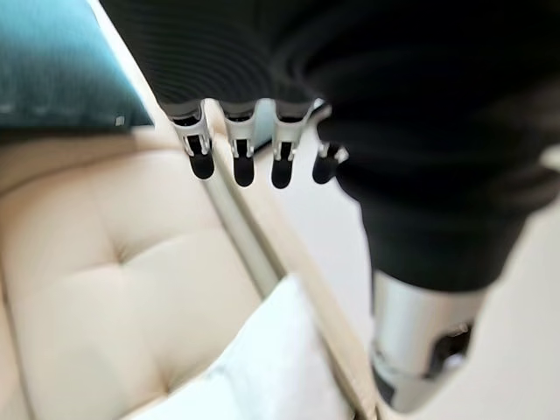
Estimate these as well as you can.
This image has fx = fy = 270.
Between pixel (354, 196) and pixel (203, 192), the nearer to the camera turns out to be pixel (354, 196).
Measured from the camera, pixel (336, 316) is 18.3 inches away.
The picture puts pixel (283, 325) at a depth of 17.3 inches.
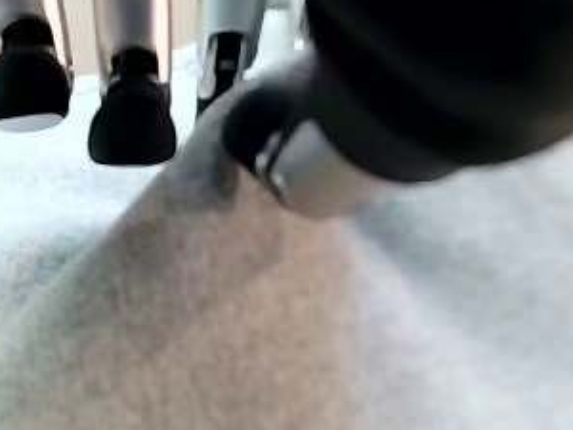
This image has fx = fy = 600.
Between pixel (41, 222) and pixel (214, 314), the nearer to the camera turns out to be pixel (214, 314).
Measured from the camera, pixel (405, 142) is 2.8 inches away.
The picture puts pixel (188, 392) at a depth of 4.9 inches.
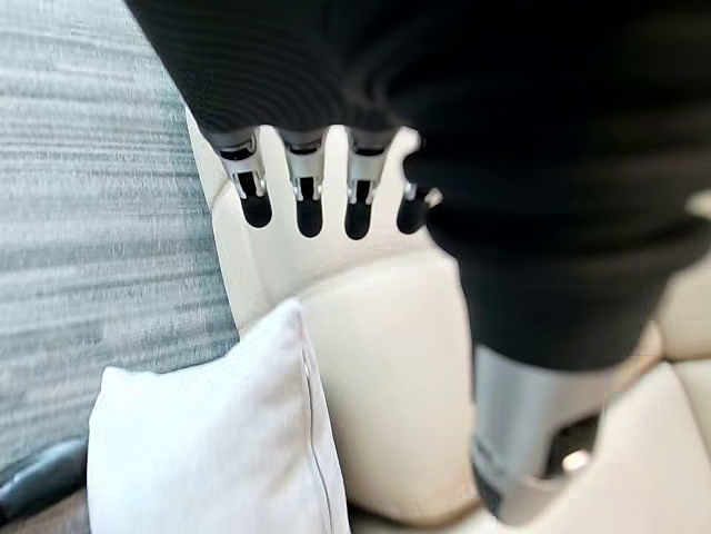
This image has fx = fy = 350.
Between pixel (581, 142) and pixel (537, 426), the nearer to the camera turns out to be pixel (581, 142).
Measured from the camera, pixel (179, 77) is 3.0 inches away.
The picture puts pixel (352, 201) at a depth of 7.2 inches.
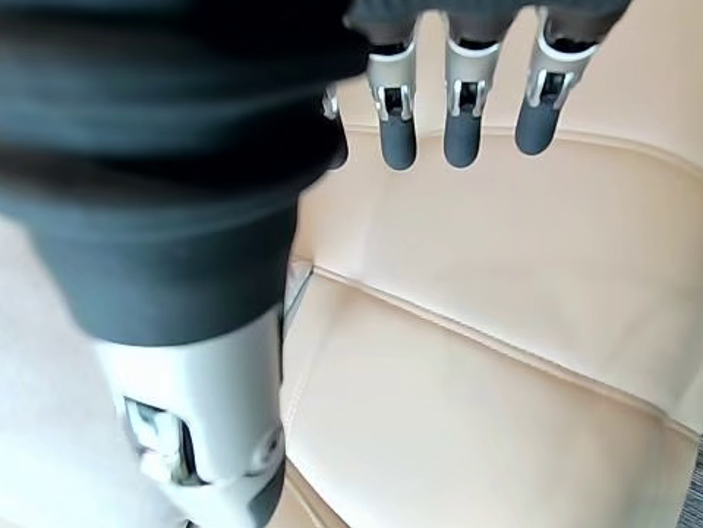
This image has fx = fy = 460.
Between pixel (402, 242) and pixel (580, 62), the nearer to the camera turns out to be pixel (580, 62).
Measured from the camera, pixel (44, 360) is 21.5 inches away.
The picture puts pixel (248, 358) at a depth of 2.6 inches.
